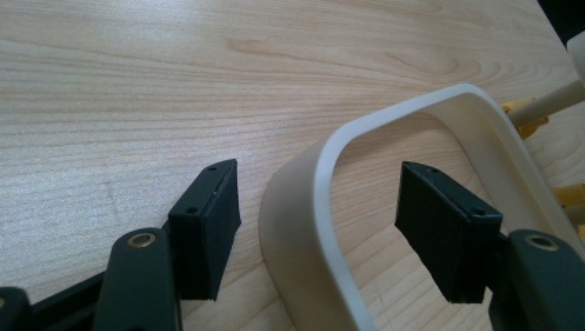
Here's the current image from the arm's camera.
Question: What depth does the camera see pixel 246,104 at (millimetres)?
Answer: 127 mm

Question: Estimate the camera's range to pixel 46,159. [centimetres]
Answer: 8 cm

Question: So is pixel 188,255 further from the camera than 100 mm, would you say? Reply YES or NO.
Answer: NO

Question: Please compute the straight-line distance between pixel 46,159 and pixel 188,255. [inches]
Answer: 2 in

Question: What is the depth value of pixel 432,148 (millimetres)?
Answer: 189 mm

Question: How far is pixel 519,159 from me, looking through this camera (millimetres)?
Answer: 182 mm

